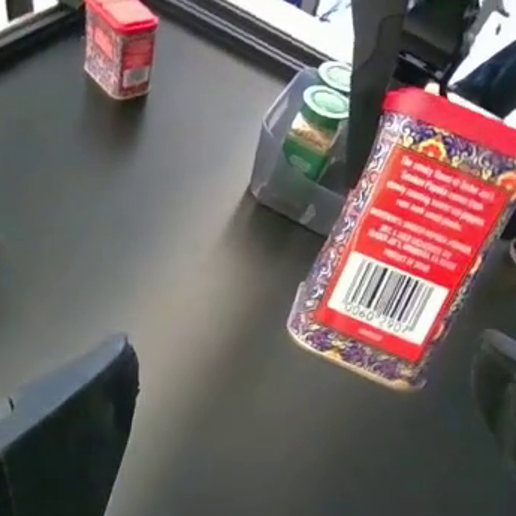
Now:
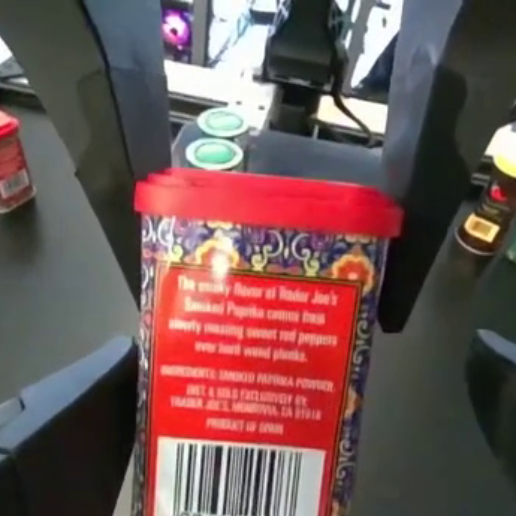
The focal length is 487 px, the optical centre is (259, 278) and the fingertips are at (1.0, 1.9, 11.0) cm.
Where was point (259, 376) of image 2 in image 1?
[427, 231]
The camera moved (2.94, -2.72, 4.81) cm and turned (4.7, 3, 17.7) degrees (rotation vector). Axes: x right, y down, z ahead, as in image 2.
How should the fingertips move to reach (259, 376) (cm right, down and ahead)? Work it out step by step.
Match in image 1: (427, 231)
Lens distortion: small
Corrected for the turn = (427, 231) rotated by (-4.7, -3, -17.7) degrees = (383, 227)
Shift in y = 227 - 376 = -149 px
Pixels from centre = 227 - 278 = -51 px
Depth = (focal length · move down - pixels from centre · move ahead) / shift = (487 · (-2.72) - (-51) · 4.81) / (-149) = (-1324.64 - (-245.31)) / (-149) = -1079.33 / (-149) = 7.2 cm
Right of the camera = (x - centre x) · depth / focal length = (259 - 259) · 7.2 / 487 = 0.0 cm
Down from the camera = (y - centre y) · depth / focal length = (376 - 278) · 7.2 / 487 = 1.4 cm
Offset = (right, down, depth) - fingertips = (0.0, 1.4, 7.2) - (1.0, 1.9, 11.0) = (-1.0, -0.5, -3.8) cm
Between the fingers? maybe
